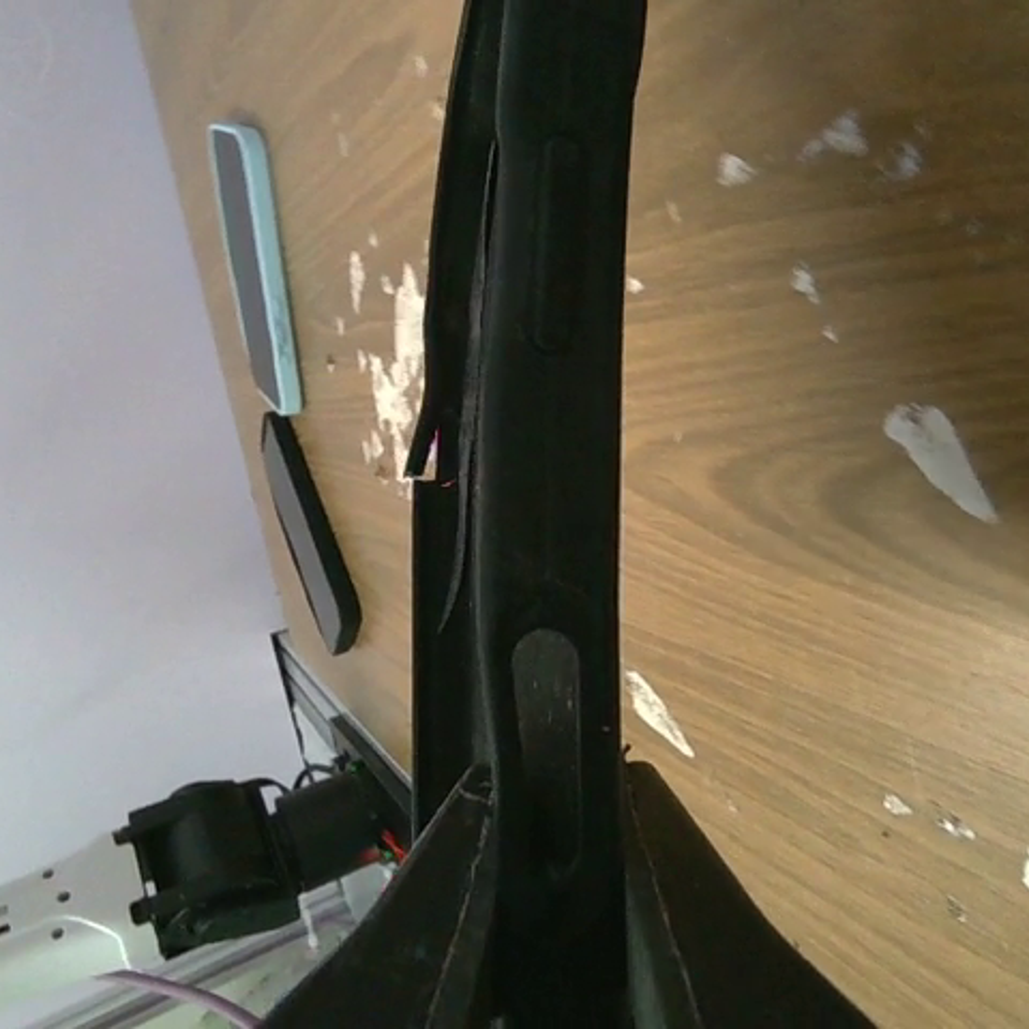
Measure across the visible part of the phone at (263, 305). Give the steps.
Real size: about 14.9 cm
Edge pixels: (234, 124), (280, 412)
Size in the image = sqrt((280 - 234)^2 + (412 - 124)^2) = 292 px
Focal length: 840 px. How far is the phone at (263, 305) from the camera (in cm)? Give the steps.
Depth = focal length * real size / size in the image = 840 * 14.9 / 292 = 42.9 cm
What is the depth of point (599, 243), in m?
0.078
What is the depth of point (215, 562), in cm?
77.0
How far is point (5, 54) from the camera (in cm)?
65.3
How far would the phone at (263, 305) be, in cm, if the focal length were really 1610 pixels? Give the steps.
Depth = focal length * real size / size in the image = 1610 * 14.9 / 292 = 82.2 cm
